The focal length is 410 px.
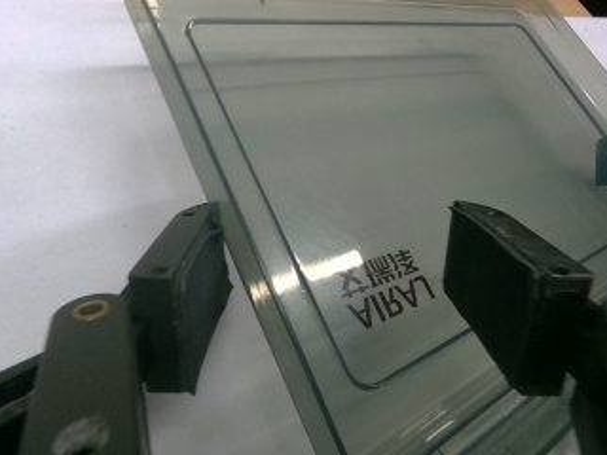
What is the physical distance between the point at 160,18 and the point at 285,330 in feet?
0.377

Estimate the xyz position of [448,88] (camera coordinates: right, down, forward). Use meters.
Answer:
(0.071, -0.068, 0.201)

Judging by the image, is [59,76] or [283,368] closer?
[283,368]

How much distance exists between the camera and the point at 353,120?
162 millimetres

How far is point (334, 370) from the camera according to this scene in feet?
0.323

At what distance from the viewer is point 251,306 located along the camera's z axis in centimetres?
9.9

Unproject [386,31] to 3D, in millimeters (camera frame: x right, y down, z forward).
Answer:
(41, -97, 203)

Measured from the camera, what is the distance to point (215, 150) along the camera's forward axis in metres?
0.120

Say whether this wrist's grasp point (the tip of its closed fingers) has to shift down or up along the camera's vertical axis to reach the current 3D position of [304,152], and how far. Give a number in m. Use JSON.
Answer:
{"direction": "up", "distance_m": 0.031}

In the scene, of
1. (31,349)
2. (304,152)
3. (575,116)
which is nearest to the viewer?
(31,349)

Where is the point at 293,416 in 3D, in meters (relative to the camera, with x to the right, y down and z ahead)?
(-0.002, 0.043, 0.094)

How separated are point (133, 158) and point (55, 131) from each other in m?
0.022

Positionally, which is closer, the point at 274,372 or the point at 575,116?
the point at 274,372

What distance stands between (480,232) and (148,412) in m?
0.081

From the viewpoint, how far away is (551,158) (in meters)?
0.207

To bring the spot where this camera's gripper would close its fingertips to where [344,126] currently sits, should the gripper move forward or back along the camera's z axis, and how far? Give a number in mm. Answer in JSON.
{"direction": "forward", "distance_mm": 45}

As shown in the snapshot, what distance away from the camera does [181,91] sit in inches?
5.03

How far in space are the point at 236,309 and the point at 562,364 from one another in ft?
0.215

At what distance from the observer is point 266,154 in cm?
12.9

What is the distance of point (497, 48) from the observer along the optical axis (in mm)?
244

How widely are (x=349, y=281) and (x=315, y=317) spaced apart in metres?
0.017

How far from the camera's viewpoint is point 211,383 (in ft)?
0.319

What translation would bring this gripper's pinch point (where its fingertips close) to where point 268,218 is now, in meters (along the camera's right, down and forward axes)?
(-0.017, -0.009, 0.001)

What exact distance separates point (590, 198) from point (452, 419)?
0.515 feet

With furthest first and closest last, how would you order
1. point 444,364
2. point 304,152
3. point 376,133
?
1. point 376,133
2. point 304,152
3. point 444,364

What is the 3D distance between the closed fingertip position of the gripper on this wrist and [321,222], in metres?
0.013
